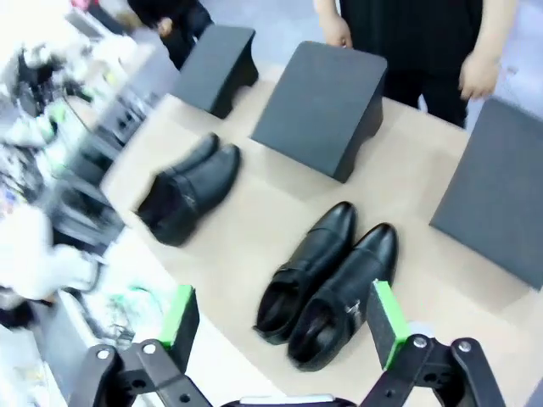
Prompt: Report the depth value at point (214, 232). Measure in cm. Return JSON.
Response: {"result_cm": 65.7}

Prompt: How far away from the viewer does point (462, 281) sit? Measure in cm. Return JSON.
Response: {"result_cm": 42.0}

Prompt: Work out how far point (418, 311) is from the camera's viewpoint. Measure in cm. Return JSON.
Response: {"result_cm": 43.4}

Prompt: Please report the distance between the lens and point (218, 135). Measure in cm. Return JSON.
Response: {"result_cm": 76.8}

